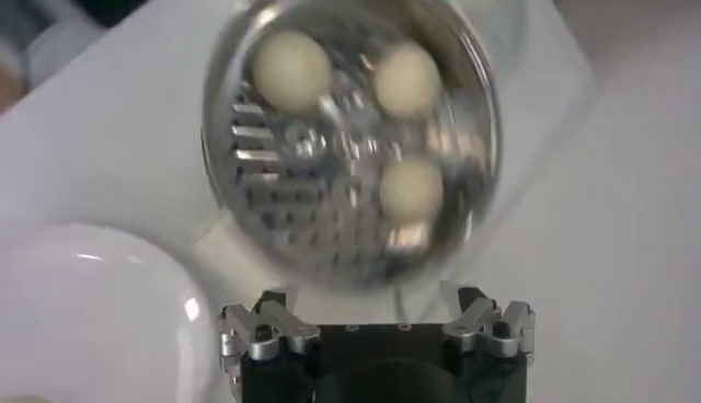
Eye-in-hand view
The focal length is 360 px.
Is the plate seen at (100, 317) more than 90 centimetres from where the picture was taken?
no

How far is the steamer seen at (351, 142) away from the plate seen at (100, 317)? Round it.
around 37 centimetres

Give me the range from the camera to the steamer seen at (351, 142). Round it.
around 40 centimetres

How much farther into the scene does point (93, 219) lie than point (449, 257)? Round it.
around 7 centimetres

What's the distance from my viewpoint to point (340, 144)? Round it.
around 39 centimetres

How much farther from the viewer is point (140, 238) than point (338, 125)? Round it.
around 6 centimetres

